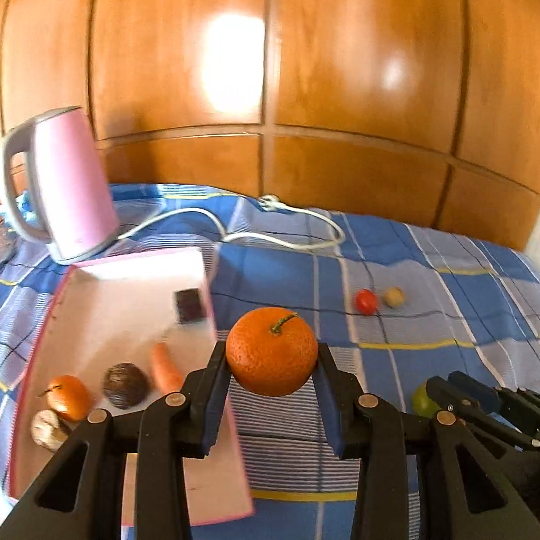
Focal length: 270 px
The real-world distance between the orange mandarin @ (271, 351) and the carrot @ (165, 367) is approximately 14cm.
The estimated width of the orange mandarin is 4cm.
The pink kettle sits 27cm from the camera.
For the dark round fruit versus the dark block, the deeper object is the dark block.
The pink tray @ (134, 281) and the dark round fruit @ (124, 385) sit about 16cm from each other.
